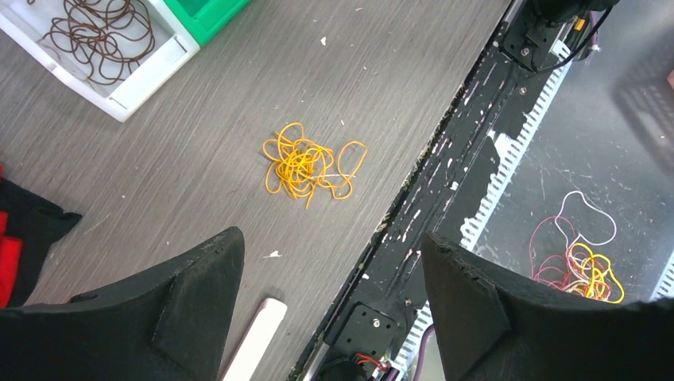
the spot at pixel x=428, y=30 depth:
47.1 cm
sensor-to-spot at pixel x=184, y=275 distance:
9.2 cm
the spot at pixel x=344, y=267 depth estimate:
45.7 cm
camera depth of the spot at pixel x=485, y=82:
49.3 cm
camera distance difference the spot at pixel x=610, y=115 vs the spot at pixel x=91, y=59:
16.4 cm
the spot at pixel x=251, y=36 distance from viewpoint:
42.1 cm
